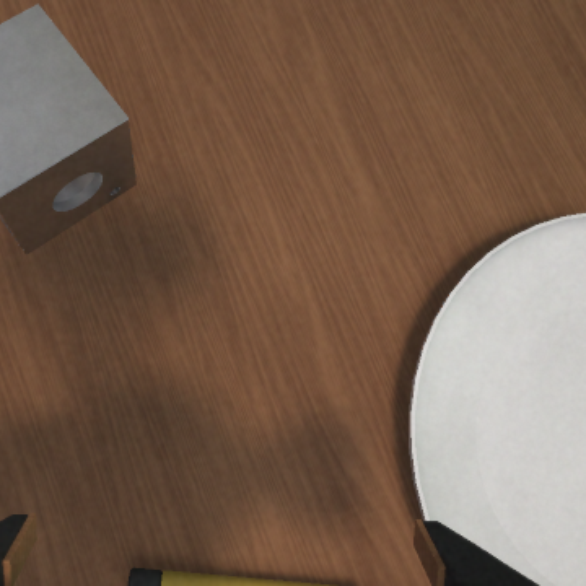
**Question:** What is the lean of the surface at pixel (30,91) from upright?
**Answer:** 90 degrees

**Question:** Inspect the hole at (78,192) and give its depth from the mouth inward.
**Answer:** 0.5cm

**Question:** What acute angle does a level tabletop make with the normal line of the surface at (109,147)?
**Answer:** 0 degrees

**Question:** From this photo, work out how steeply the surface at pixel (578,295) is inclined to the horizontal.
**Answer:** 16 degrees

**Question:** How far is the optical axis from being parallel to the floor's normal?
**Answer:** 19 degrees

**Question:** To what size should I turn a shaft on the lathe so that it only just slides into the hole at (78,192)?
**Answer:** 2.6cm

